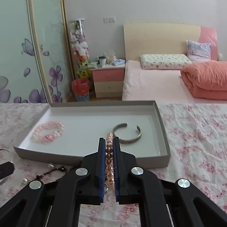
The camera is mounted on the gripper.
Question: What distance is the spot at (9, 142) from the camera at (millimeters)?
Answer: Around 338 millimeters.

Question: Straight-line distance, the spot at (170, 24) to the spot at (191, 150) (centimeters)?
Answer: It's about 211.3 centimeters.

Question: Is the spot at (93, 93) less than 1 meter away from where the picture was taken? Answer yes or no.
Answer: no

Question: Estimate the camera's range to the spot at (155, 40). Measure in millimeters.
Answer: It's about 1908 millimeters away.

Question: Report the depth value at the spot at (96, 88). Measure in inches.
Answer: Its depth is about 83.2 inches.

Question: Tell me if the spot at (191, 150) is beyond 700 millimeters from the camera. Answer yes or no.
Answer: no

